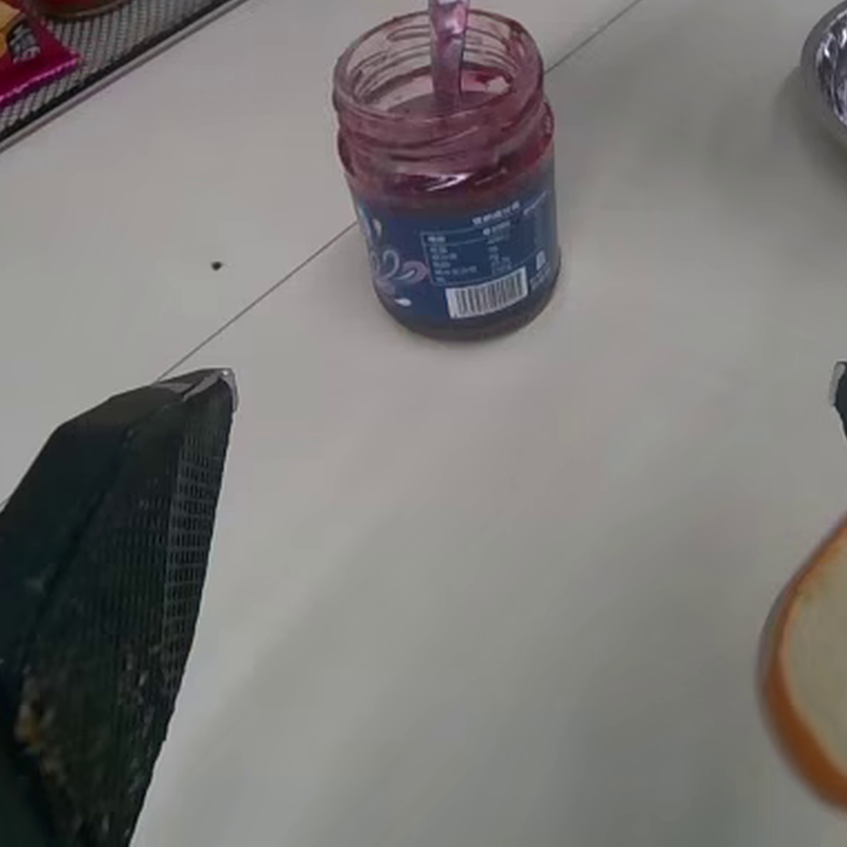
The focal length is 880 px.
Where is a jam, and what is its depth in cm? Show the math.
Position in the image: (448, 180)
Edges: (348, 187), (553, 163)
Apparent size = sqrt((553 - 348)^2 + (187 - 163)^2) = 206 px
Real size: about 5.4 cm
Distance from the camera = focal length * real size / apparent size = 880 * 5.4 / 206 = 23.1 cm
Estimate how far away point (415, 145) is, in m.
0.21
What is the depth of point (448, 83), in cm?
21.5
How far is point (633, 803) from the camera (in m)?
0.17
